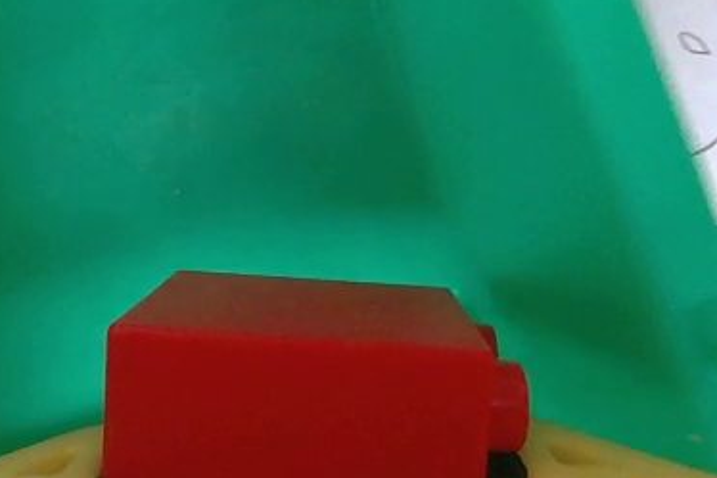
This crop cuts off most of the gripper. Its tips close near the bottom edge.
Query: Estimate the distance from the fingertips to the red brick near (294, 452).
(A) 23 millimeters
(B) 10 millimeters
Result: (A)
